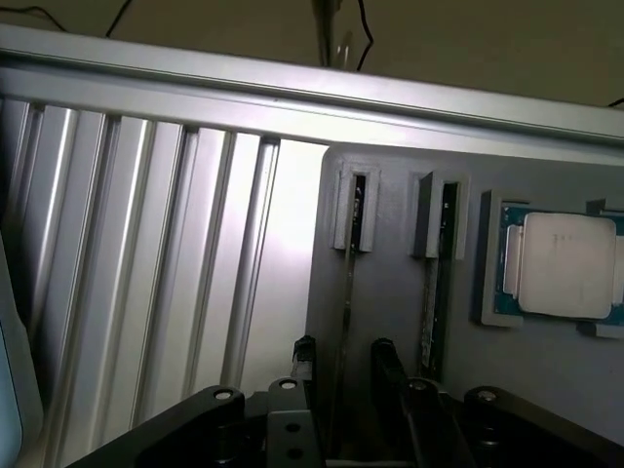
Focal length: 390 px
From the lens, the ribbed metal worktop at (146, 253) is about 18.6 cm away.
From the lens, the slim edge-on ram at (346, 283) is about 16.6 cm away.
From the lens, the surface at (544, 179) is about 16.9 cm away.
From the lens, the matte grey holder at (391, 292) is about 17.1 cm away.
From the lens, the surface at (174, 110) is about 18.6 cm away.
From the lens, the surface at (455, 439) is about 7.9 cm away.
